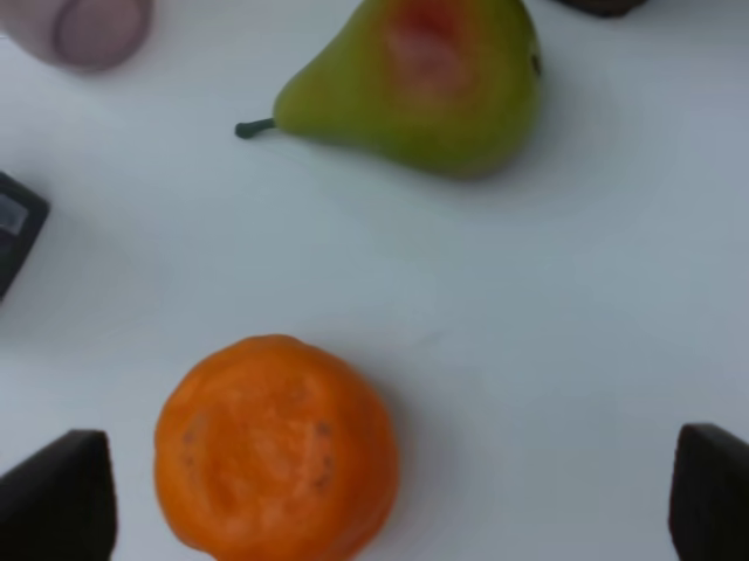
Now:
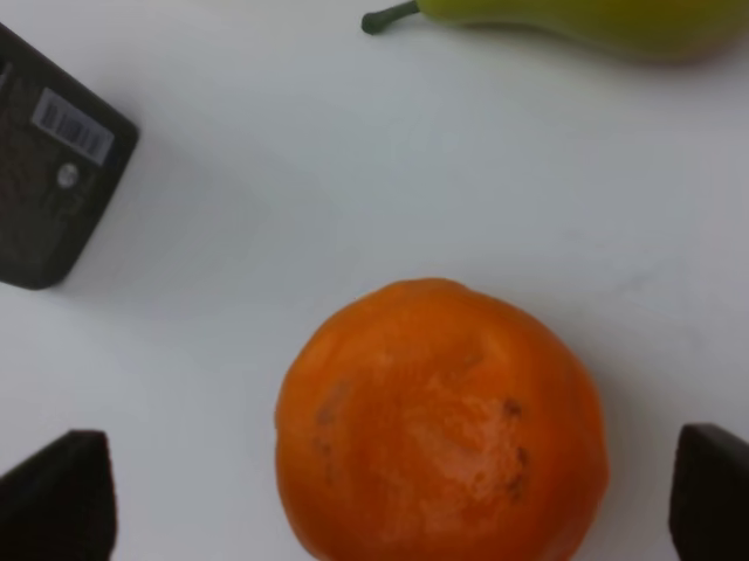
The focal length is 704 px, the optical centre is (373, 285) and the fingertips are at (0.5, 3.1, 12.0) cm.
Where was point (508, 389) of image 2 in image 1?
[320, 416]
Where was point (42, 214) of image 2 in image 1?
out of view
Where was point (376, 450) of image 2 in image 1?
[227, 461]
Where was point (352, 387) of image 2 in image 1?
[211, 415]
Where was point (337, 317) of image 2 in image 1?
[202, 364]
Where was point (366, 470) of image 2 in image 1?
[219, 476]
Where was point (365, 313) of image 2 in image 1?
[223, 361]
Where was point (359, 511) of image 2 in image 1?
[213, 506]
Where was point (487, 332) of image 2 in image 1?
[309, 376]
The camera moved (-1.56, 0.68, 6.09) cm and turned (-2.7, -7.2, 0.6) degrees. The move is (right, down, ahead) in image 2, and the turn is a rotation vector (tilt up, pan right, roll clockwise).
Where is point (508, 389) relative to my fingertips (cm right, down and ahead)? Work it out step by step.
Match in image 1: (320, 416)
Lens distortion: small
With the camera's turn undone = (320, 416) rotated by (2.7, 7.2, -0.6) degrees = (410, 382)
Shift in x = 410 − 508 = -98 px
Pixels from centre = 410 − 373 = 37 px
Depth = (focal length × move right − pixels from centre × move ahead) ÷ shift = (704 × (-1.56) − 37 × 6.09) ÷ (-98) = (-1098.24 − 225.33) ÷ (-98) = -1323.57 ÷ (-98) = 13.5 cm
Right of the camera = (x − centre x) × depth ÷ focal length = (508 − 373) × 13.5 ÷ 704 = 2.6 cm
Down from the camera = (y − centre y) × depth ÷ focal length = (389 − 285) × 13.5 ÷ 704 = 2.0 cm
From the fingertips = (right, down, depth) − fingertips = (2.6, 2.0, 13.5) − (0.5, 3.1, 12.0) = (2.1, -1.1, 1.5) cm
Is that point where the fingertips would close? no
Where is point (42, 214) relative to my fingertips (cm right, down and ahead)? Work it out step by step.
Match in image 1: out of view, so can't triangulate
Estimated depth ≈ 20.9 cm
Right of the camera = (x − centre x) × depth ÷ focal length = (42 − 373) × 20.9 ÷ 704 = -9.8 cm
Down from the camera = (y − centre y) × depth ÷ focal length = (214 − 285) × 20.9 ÷ 704 = -2.1 cm
From the fingertips = (right, down, depth) − fingertips = (-9.8, -2.1, 20.9) − (0.5, 3.1, 12.0) = (-10.3, -5.2, 8.9) cm
Is that point where the fingertips would close? no
